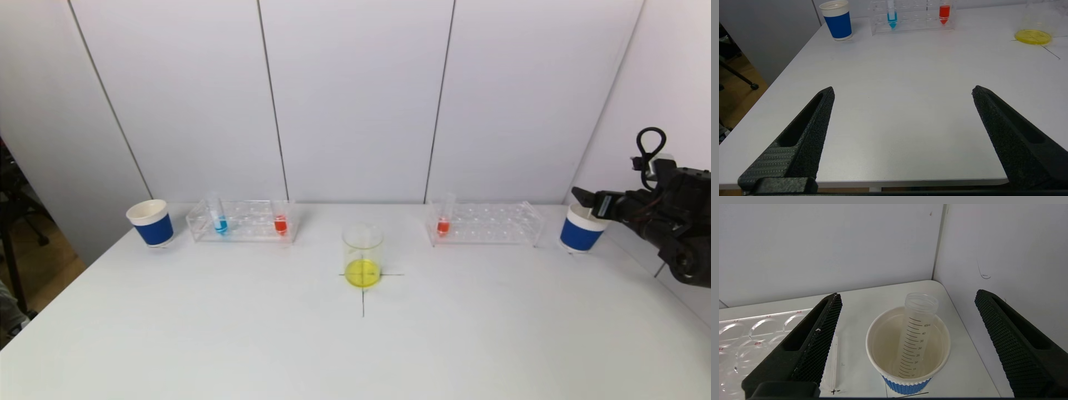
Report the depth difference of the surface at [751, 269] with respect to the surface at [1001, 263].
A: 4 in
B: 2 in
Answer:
A
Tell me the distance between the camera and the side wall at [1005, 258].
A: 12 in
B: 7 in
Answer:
B
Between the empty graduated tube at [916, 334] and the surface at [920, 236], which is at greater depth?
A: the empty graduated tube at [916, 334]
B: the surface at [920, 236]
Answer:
B
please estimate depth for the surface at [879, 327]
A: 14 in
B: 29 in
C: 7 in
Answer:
C
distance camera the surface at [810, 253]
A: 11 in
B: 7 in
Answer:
A
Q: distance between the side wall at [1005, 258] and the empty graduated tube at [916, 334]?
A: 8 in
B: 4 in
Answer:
B
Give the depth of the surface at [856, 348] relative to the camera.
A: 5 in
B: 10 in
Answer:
B
